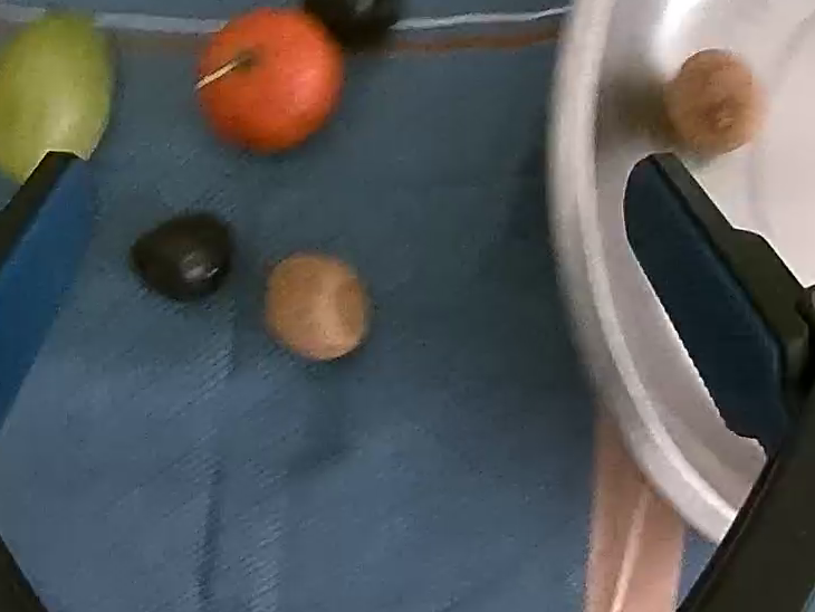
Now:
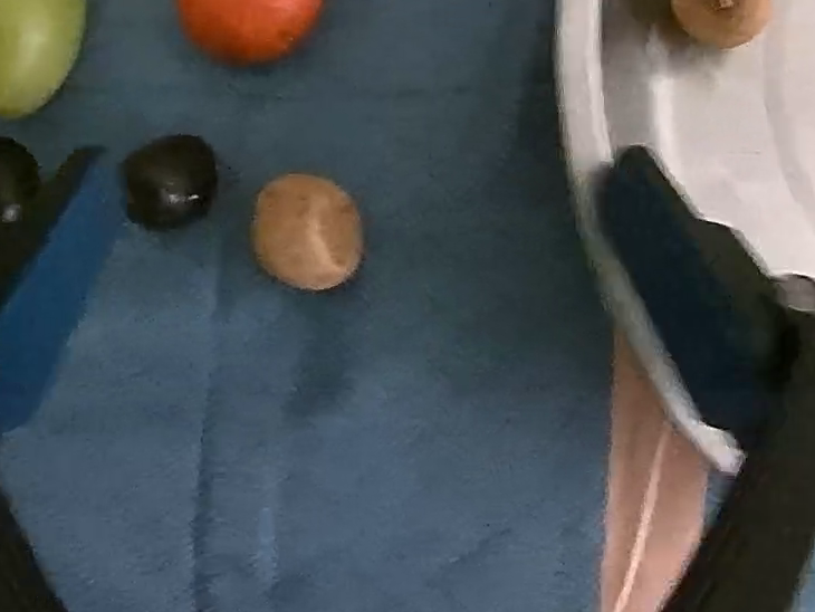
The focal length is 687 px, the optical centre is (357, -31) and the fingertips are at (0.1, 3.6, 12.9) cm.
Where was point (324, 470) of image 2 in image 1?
[325, 523]
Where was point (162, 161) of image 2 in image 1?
[182, 237]
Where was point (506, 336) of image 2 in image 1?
[497, 406]
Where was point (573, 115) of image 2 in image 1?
[564, 203]
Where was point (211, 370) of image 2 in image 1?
[222, 427]
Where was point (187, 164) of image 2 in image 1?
[205, 241]
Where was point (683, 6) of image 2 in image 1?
[678, 117]
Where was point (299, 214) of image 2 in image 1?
[309, 291]
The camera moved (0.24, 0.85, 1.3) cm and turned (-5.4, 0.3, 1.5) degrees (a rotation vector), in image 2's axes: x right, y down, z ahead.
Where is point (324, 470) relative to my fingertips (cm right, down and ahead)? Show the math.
In image 1: (325, 523)
Lens distortion: too large to triangulate
Depth ≈ 13.1 cm
Right of the camera ≈ -0.8 cm
Down from the camera ≈ 11.9 cm
Offset = (right, down, depth) - fingertips = (-0.8, 11.9, 13.1) - (0.1, 3.6, 12.9) = (-0.9, 8.3, 0.2) cm
If I closed now, would that point be between the fingertips? no
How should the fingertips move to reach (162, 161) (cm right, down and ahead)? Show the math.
In image 1: (182, 237)
Lens distortion: too large to triangulate
Depth ≈ 14.7 cm
Right of the camera ≈ -4.4 cm
Down from the camera ≈ 4.4 cm
Offset = (right, down, depth) - fingertips = (-4.4, 4.4, 14.7) - (0.1, 3.6, 12.9) = (-4.5, 0.8, 1.8) cm
If I closed now, would that point be between the fingertips? no
